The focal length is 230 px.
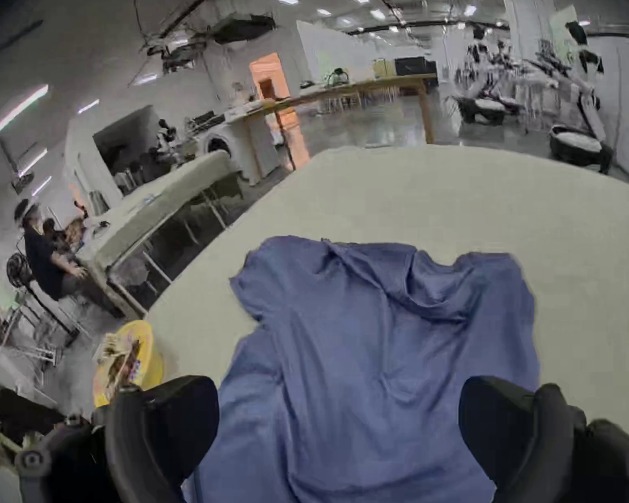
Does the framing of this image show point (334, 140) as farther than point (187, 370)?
Yes

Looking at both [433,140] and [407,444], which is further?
[433,140]

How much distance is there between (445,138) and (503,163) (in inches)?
87.47

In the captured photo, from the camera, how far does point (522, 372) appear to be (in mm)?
159

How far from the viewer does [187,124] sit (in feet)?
7.750

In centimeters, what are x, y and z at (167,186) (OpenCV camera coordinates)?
(-87.4, -39.3, 118.5)

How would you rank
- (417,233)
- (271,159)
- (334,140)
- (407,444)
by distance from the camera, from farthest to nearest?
1. (334,140)
2. (271,159)
3. (417,233)
4. (407,444)

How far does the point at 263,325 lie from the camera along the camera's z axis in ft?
1.089

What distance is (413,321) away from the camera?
0.887 ft

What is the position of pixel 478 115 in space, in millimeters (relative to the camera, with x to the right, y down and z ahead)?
(2197, -1968, 2319)

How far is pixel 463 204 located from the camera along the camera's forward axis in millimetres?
432

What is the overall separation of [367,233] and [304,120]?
6.585m

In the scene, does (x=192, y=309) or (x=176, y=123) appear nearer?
(x=192, y=309)

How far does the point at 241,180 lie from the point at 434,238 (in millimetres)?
1611

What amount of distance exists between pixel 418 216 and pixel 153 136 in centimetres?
702.6

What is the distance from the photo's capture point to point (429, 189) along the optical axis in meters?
0.512

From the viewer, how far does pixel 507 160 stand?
0.548 metres

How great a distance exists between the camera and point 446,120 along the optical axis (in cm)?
286.5

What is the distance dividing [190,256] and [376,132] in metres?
2.911

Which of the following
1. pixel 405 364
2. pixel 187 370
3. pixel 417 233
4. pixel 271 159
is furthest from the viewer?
pixel 271 159

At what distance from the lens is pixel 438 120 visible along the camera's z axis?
2966 millimetres

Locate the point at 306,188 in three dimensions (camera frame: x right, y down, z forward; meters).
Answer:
(-0.028, -0.200, 0.724)

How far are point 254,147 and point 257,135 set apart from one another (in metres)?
0.174
